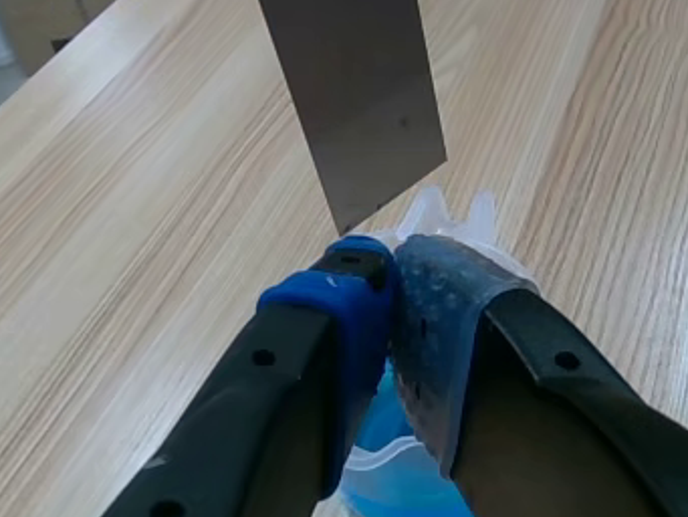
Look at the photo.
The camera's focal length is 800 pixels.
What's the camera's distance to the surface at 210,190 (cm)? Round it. Its depth is about 48 centimetres.
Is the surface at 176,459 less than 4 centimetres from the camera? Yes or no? no
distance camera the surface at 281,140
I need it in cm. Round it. The surface at 281,140 sits about 50 centimetres away.
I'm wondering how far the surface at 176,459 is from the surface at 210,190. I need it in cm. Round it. Just about 41 centimetres.
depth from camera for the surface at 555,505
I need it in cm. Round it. Depth: 9 centimetres.
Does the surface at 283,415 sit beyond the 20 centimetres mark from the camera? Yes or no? no
